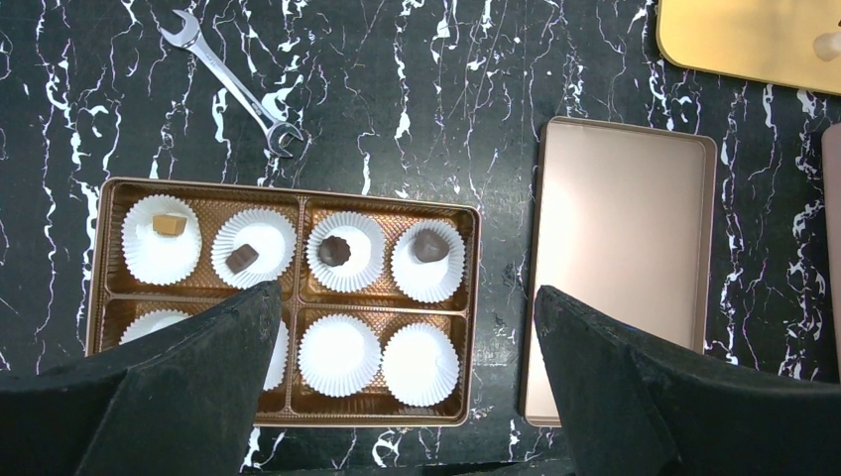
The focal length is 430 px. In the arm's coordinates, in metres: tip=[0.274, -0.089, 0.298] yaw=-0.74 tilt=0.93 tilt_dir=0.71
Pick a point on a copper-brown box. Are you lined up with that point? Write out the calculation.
Copper-brown box: at (124, 297)
Where the gripper would land if lowered straight down: (368, 273)
Error right in the picture: about -0.203 m
Error up in the picture: about -0.019 m
Picture right, in the arm's axes = (cos(yaw), sin(yaw)) = (cos(-0.74), sin(-0.74)) = (0.738, -0.674)
Picture up, in the arm's axes = (-sin(yaw), cos(yaw)) = (0.674, 0.738)
Move = error right * picture right + error up * picture up = -0.203 * (0.738, -0.674) + (-0.019) * (0.674, 0.738) = (-0.163, 0.123) m
Target = tip + move = (0.274, -0.089) + (-0.163, 0.123) = (0.111, 0.034) m
Distance to move = sqrt((-0.163)^2 + 0.123^2) = 0.204 m
Lined up (within 0.02 m)? 0.204 >= 0.02, so no
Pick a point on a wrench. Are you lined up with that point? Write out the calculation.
Wrench: at (187, 40)
Where the gripper would land if lowered straight down: (368, 273)
Error right in the picture: about -0.170 m
Error up in the picture: about 0.221 m
Picture right, in the arm's axes = (cos(yaw), sin(yaw)) = (cos(-0.74), sin(-0.74)) = (0.738, -0.674)
Picture up, in the arm's axes = (-sin(yaw), cos(yaw)) = (0.674, 0.738)
Move = error right * picture right + error up * picture up = -0.170 * (0.738, -0.674) + 0.221 * (0.674, 0.738) = (0.023, 0.278) m
Target = tip + move = (0.274, -0.089) + (0.023, 0.278) = (0.297, 0.189) m
Distance to move = sqrt(0.023^2 + 0.278^2) = 0.279 m
Lined up (within 0.02 m)? 0.279 >= 0.02, so no
